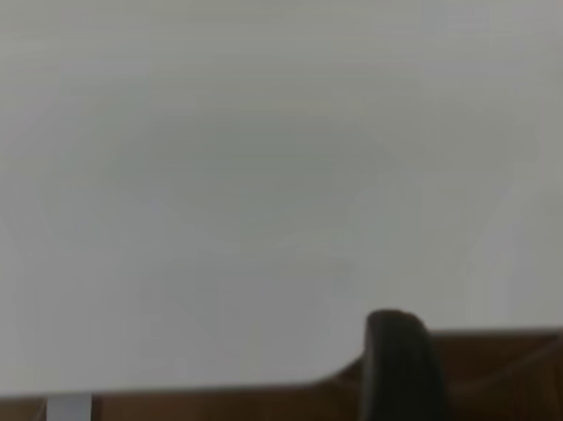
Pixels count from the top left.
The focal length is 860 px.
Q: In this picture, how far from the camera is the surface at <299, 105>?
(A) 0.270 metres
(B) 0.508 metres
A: B
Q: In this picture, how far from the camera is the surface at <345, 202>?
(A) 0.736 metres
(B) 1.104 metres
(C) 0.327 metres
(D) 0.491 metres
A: D
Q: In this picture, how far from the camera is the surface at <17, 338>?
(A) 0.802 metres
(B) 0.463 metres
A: B
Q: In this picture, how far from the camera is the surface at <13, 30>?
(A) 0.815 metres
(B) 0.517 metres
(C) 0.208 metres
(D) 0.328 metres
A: B
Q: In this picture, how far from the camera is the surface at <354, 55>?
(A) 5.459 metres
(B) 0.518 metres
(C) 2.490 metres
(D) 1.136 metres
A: B
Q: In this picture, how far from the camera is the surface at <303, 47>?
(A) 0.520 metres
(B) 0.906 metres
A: A
